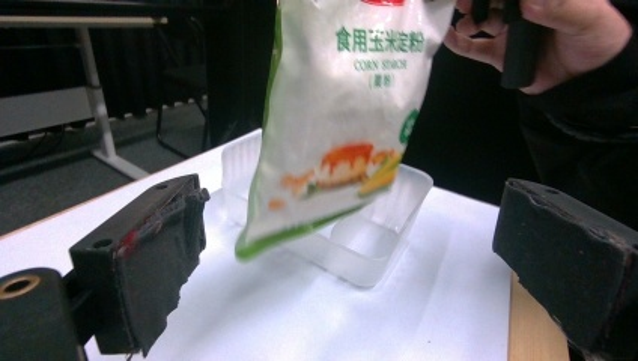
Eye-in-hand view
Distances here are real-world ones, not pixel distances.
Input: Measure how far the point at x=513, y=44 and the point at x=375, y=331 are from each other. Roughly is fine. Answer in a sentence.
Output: The actual distance between the point at x=513, y=44 and the point at x=375, y=331 is close to 0.27m.
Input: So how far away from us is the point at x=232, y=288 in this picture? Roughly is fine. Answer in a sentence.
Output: The point at x=232, y=288 has a depth from the camera of 0.33m.
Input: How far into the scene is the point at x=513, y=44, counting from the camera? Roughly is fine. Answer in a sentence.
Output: The point at x=513, y=44 appears at a camera distance of 0.25m.
